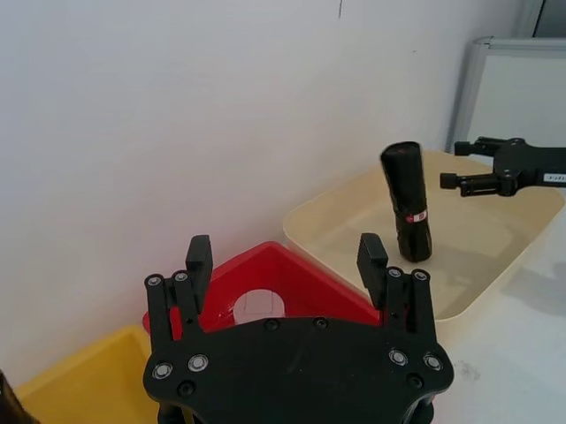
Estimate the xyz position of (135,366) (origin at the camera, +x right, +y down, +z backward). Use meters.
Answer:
(-0.144, 0.151, -0.340)

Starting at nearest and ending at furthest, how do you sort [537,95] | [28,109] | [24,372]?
[28,109] < [24,372] < [537,95]

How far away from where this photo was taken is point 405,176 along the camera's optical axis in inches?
15.90

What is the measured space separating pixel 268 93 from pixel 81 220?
0.25 meters

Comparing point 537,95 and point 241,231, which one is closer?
point 241,231

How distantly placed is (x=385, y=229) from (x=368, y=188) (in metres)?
0.08

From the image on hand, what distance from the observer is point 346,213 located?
594 millimetres

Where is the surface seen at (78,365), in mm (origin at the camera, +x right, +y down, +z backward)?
(-180, 134, -304)

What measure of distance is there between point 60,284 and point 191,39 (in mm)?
266

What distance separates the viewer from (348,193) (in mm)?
585

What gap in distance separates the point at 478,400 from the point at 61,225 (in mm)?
435

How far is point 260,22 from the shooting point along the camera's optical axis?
37.7 centimetres

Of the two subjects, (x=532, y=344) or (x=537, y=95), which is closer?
(x=532, y=344)

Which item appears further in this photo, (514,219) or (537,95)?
(537,95)

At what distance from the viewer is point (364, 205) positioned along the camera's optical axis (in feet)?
2.05

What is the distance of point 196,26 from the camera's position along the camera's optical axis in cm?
33.2

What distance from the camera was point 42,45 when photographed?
0.26 meters

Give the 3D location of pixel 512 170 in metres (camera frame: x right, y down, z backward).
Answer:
(0.238, -0.045, -0.357)

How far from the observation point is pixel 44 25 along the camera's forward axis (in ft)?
0.84

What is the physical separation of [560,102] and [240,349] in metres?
0.85

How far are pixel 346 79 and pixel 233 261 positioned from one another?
31.0 cm

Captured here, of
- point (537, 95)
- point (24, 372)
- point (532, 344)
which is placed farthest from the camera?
point (537, 95)

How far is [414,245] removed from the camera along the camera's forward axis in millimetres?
480
